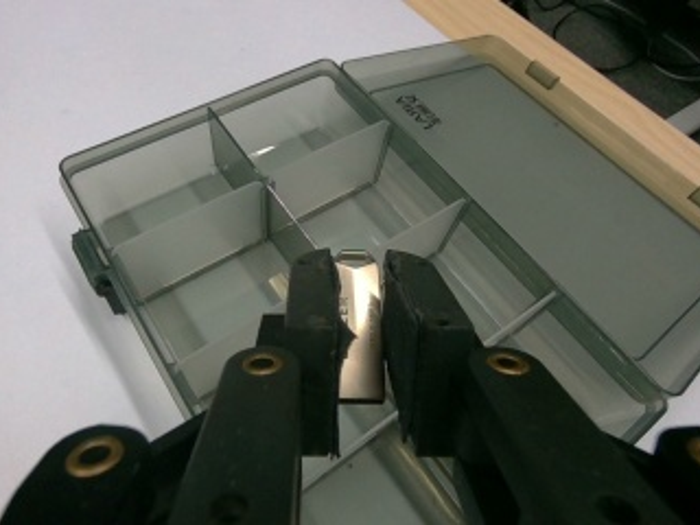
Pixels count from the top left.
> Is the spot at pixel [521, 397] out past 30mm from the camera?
Yes
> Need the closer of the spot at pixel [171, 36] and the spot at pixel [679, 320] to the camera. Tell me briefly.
That's the spot at pixel [679, 320].
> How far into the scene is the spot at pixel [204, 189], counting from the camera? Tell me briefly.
Looks like 225mm.
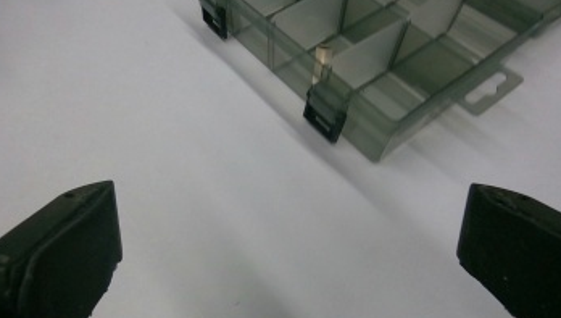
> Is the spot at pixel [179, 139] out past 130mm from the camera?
Yes
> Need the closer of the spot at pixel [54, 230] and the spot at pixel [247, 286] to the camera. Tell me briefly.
That's the spot at pixel [54, 230].
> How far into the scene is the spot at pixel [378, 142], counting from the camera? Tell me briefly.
Looks like 192mm.
